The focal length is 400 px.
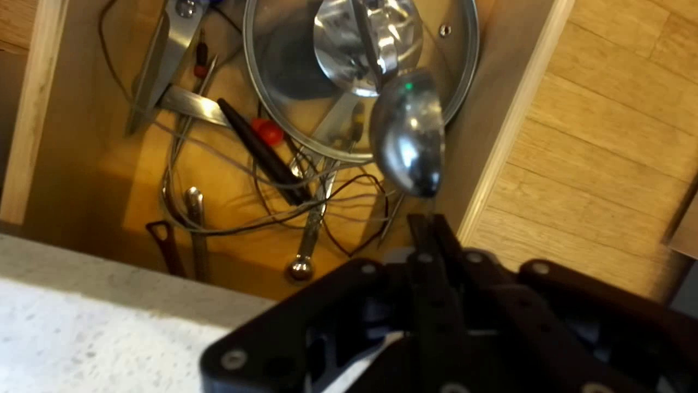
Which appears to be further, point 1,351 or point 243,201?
point 243,201

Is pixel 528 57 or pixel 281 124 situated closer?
pixel 528 57

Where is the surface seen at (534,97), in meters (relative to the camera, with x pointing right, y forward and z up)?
(0.111, 0.244, 0.061)

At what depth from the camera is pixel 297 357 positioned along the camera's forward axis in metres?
0.087

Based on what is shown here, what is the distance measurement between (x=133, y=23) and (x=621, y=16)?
32.1 cm

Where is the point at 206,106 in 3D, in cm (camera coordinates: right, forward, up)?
(-10.6, 29.2, 6.7)

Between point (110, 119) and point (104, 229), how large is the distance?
8.4cm

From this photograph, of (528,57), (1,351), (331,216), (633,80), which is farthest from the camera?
(331,216)

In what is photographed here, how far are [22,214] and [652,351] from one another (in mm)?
277

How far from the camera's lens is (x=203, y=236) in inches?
12.58

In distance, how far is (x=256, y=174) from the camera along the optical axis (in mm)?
313

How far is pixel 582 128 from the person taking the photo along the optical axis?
0.896ft

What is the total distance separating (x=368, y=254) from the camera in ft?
1.163

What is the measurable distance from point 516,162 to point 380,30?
0.125m

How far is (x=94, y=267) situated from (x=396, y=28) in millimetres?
226

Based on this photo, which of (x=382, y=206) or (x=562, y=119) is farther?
(x=382, y=206)

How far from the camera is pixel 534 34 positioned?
0.796 feet

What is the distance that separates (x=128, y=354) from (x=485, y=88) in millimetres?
268

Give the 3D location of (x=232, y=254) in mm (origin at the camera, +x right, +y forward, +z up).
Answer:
(-98, 330, -46)

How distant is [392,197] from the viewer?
0.345 m

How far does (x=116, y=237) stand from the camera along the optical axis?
309 millimetres

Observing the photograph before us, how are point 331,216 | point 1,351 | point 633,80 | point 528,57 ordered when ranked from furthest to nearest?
1. point 331,216
2. point 633,80
3. point 528,57
4. point 1,351

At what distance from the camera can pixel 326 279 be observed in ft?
0.376
